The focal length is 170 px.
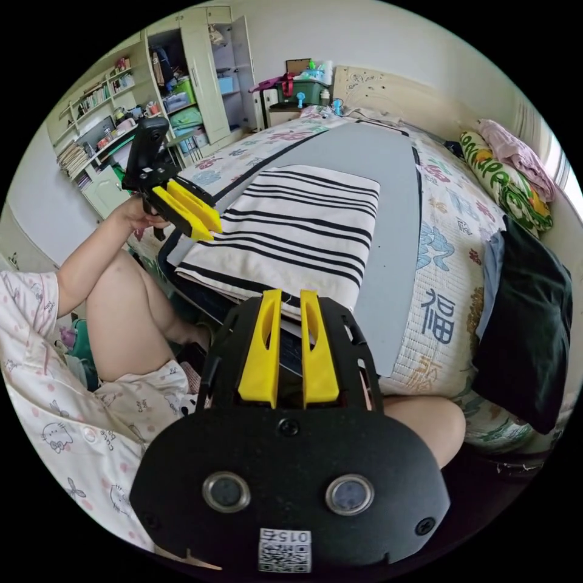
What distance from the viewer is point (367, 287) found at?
357mm

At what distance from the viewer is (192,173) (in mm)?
764

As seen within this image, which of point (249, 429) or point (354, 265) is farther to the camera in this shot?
point (354, 265)

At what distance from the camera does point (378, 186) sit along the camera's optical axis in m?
0.461

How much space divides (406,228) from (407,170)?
537 millimetres

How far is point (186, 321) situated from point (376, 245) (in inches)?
36.12

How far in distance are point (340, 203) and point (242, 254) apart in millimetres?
300

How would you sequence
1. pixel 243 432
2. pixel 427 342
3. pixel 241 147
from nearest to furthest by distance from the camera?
pixel 243 432 < pixel 427 342 < pixel 241 147

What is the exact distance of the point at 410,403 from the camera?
315mm

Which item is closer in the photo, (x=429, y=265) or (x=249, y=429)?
(x=249, y=429)

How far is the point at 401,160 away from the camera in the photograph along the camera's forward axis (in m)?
0.675

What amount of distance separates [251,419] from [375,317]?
338mm

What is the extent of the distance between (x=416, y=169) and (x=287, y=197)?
0.827 metres

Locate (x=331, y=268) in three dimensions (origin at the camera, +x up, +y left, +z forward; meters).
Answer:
(0.057, -0.079, 0.332)

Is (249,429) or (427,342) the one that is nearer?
(249,429)

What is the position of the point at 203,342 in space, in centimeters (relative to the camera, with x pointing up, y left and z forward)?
(-25.2, 49.5, 85.6)

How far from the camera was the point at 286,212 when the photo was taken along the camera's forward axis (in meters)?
0.428

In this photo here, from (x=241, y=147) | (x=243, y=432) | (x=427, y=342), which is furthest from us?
(x=241, y=147)

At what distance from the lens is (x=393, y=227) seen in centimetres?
42.8

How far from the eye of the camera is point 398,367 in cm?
32.7

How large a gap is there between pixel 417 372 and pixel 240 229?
22.85 inches

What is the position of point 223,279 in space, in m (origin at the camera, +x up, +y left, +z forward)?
(0.043, 0.158, 0.376)

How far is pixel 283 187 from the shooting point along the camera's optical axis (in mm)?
477
